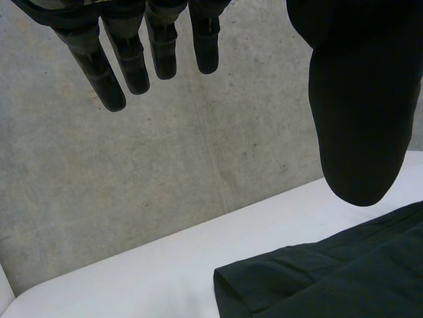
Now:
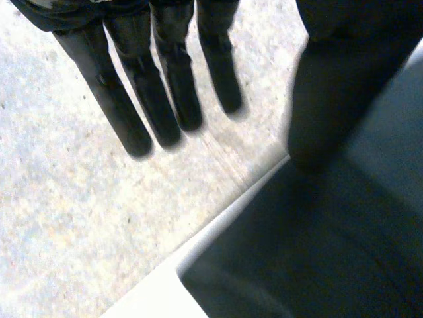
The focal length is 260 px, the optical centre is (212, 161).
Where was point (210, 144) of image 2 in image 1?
[215, 176]
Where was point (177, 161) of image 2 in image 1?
[190, 179]
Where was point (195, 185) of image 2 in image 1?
[196, 198]
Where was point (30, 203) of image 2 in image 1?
[92, 173]
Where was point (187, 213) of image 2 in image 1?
[184, 214]
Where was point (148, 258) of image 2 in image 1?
[149, 233]
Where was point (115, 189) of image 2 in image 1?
[145, 183]
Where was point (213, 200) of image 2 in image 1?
[203, 212]
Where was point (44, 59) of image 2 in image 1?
hidden
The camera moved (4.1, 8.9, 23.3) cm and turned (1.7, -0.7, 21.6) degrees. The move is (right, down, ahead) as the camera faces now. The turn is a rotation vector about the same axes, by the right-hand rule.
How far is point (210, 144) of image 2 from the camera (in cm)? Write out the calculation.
Same point in image 1: (215, 176)
Lens distortion: small
Without the rotation = (215, 176) rotated by (-1.7, 0.7, -21.6) degrees = (225, 181)
Shift in y = 181 − 144 = 37 px
Pixels from centre = 181 − 161 = 20 px
Depth = (focal length × move down − pixels from centre × move ahead) ÷ shift = (260 × 8.9 − 20 × 23.3) ÷ 37 = (2314 − 466) ÷ 37 = 1848 ÷ 37 = 49.9 cm
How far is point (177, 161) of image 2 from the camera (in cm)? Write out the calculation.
Same point in image 1: (190, 179)
Lens distortion: small
Without the rotation = (190, 179) rotated by (-1.7, 0.7, -21.6) degrees = (203, 193)
Shift in y = 193 − 161 = 32 px
Pixels from centre = 193 − 161 = 32 px
Depth = (focal length × move down − pixels from centre × move ahead) ÷ shift = (260 × 8.9 − 32 × 23.3) ÷ 32 = (2314 − 745.6) ÷ 32 = 1568.4 ÷ 32 = 49.0 cm
